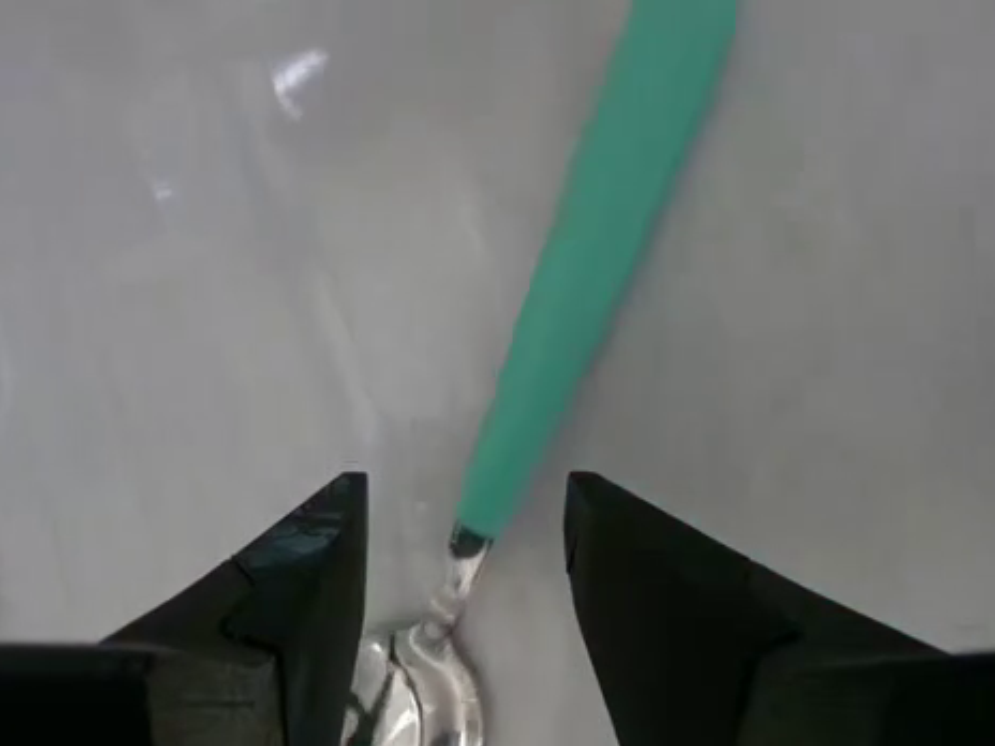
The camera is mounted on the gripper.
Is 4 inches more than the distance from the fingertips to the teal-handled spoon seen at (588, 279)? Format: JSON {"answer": true}
